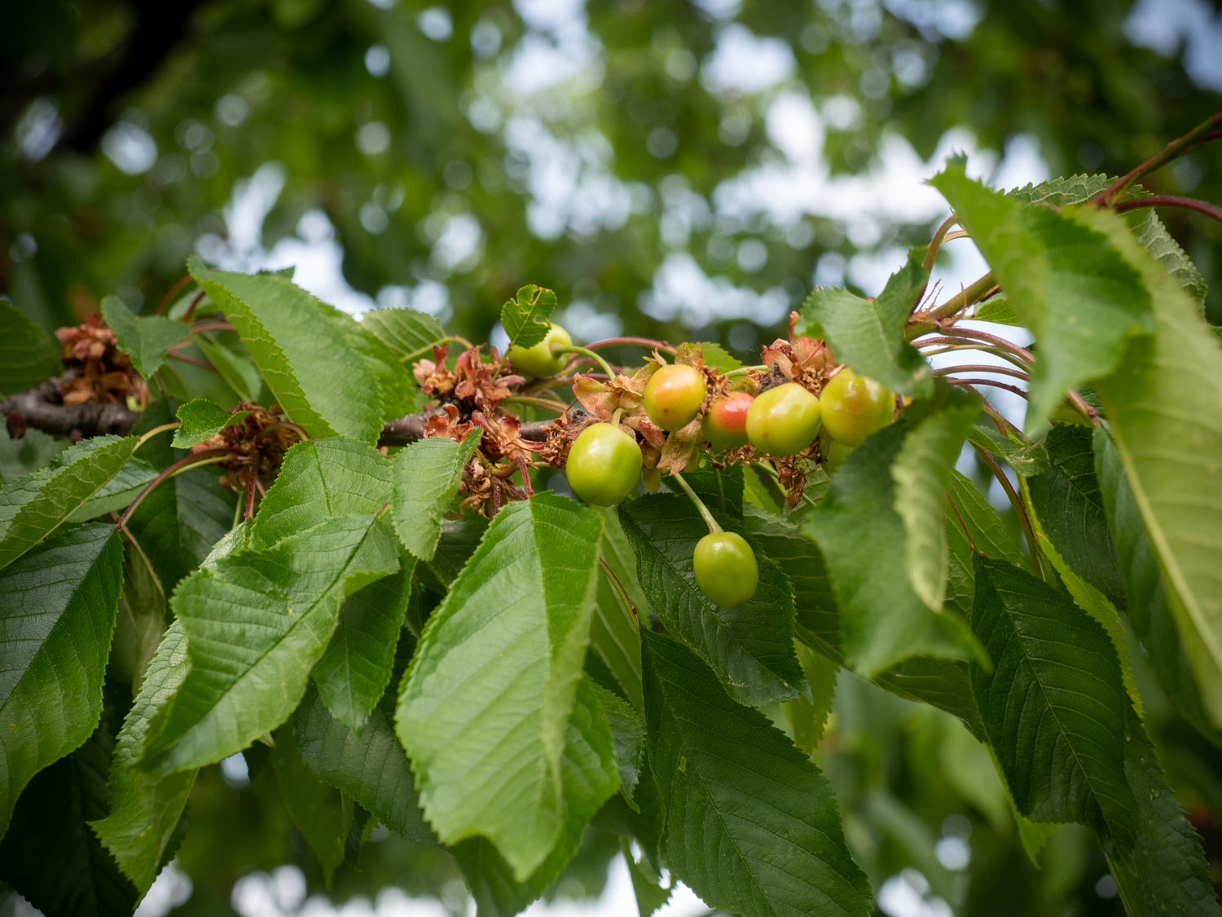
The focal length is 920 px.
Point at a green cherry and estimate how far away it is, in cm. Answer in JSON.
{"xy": [604, 464], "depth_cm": 17.0}
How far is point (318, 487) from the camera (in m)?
0.18
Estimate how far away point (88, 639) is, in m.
0.18
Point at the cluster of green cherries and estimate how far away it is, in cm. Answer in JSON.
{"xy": [723, 432], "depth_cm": 17.6}
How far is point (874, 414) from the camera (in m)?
0.16
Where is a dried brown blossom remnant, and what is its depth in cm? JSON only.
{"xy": [253, 447], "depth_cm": 21.3}
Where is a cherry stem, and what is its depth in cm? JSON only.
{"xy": [1014, 504], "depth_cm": 20.0}
